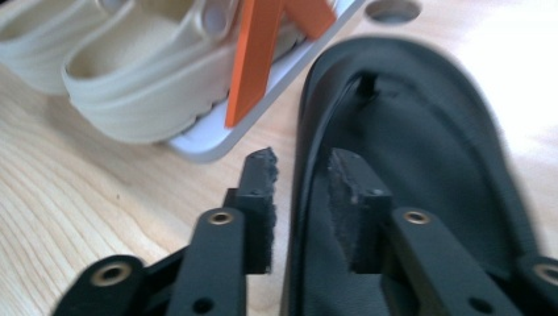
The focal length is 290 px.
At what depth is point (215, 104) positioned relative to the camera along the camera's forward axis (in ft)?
0.71

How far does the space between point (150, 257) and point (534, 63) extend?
0.29 m

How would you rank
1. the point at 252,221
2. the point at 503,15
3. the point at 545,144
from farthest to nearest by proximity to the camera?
the point at 503,15
the point at 545,144
the point at 252,221

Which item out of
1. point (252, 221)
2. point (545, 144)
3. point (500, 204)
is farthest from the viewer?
point (545, 144)

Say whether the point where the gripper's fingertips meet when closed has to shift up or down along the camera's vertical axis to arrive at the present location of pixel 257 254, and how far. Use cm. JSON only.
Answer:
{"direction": "down", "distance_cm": 2.0}

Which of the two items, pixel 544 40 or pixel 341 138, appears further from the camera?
pixel 544 40

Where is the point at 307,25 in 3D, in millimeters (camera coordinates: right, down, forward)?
(22, -100, 217)

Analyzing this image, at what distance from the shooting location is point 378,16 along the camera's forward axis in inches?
10.52

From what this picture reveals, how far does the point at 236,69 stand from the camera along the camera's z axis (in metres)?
0.18

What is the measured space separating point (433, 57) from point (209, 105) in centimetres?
16.2

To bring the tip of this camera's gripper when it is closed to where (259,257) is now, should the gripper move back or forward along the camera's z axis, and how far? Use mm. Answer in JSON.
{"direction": "back", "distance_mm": 35}

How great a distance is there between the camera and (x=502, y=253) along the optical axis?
4.84 inches

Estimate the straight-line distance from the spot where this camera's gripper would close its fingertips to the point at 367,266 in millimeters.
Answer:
45

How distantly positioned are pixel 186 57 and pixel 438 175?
166 millimetres

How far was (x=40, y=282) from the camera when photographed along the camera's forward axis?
17.2 cm

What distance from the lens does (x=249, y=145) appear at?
0.20 metres

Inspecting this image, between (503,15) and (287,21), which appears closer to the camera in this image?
(287,21)

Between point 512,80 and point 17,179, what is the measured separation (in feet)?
1.23

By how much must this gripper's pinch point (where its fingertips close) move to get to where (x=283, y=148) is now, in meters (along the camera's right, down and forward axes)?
(-0.005, -0.013, 0.085)

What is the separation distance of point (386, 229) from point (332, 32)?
224 millimetres

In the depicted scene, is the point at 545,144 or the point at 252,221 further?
the point at 545,144

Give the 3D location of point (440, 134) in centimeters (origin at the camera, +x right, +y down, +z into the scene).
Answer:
(9.7, -1.4, 17.0)

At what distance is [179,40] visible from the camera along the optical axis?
0.568 ft

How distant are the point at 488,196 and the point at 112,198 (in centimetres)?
23.0

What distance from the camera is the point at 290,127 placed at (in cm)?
20.7

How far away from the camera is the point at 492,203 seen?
0.14 metres

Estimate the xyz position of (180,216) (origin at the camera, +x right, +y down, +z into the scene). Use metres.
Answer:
(-0.062, 0.037, 0.181)
